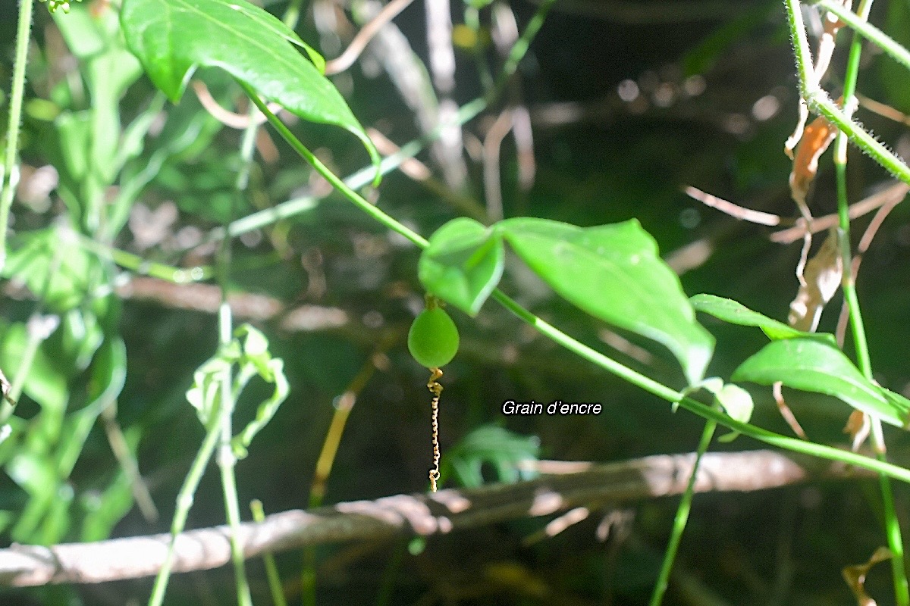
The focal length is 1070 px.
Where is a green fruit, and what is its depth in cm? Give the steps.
Pixel: (433, 338)
Edge pixels: (432, 307), (433, 367)
Apparent span = √((433 - 432)² + (367 - 307)²) = 60 px
True span ≈ 1.4 cm
Depth = focal length × true span / apparent span = 1070 × 1.4 / 60 = 25.0 cm
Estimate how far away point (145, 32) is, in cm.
21.3
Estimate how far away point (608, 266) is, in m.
0.192
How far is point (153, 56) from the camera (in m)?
0.209
